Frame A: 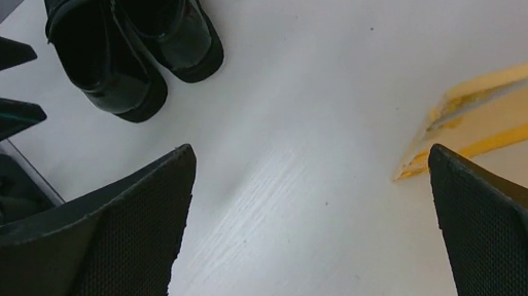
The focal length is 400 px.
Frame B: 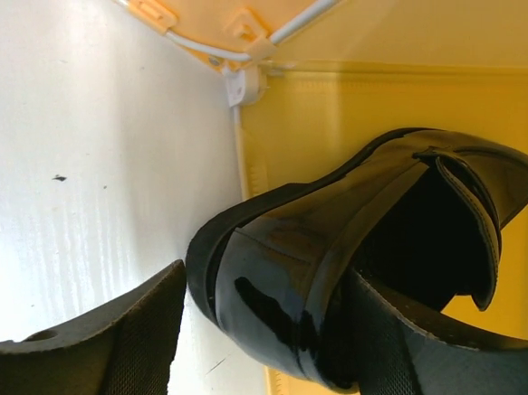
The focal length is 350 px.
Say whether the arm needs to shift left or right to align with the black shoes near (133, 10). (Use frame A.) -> left
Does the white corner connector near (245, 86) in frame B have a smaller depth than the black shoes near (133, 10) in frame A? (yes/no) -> Yes
